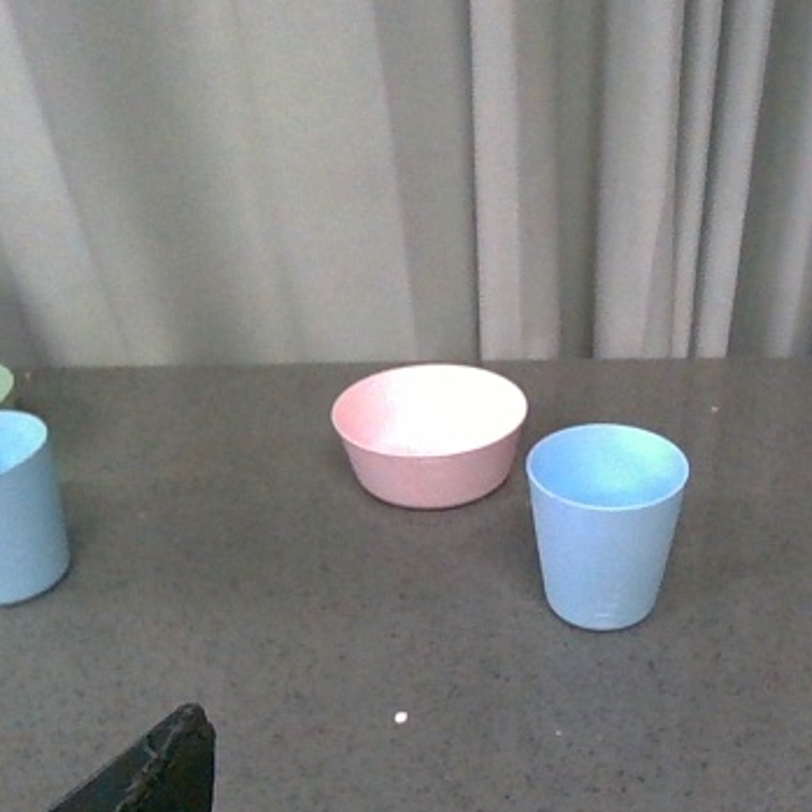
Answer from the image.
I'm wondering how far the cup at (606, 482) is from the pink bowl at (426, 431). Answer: Estimated: 0.186m.
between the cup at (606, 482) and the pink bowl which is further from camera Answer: The pink bowl.
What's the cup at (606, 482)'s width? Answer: That'd be about 0.065m.
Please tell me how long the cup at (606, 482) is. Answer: Approximately 0.105m.
